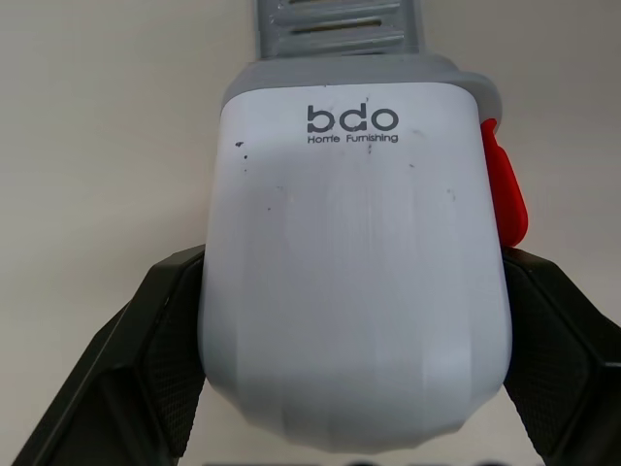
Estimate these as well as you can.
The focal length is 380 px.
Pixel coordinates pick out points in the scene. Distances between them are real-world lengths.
how far is it the point at column 220, row 226 to the point at column 276, row 24
Round it. Spell it out.

Six centimetres.

Is the point at column 276, row 24 nearer to the camera than the point at column 553, row 313, or the other way round?

The point at column 553, row 313.

Is the point at column 300, row 427 less than 4.7 centimetres from the camera?

No.

